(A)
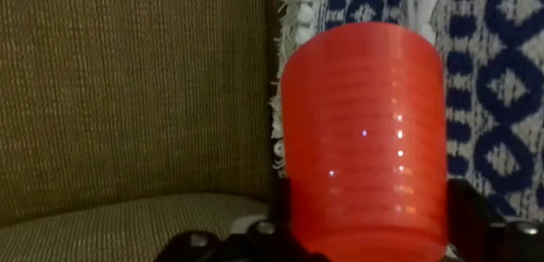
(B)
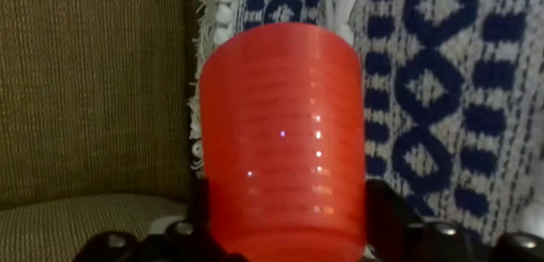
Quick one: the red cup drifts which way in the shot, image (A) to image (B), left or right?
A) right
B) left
B
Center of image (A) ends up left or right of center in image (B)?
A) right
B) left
B
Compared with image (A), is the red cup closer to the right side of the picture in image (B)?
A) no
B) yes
A
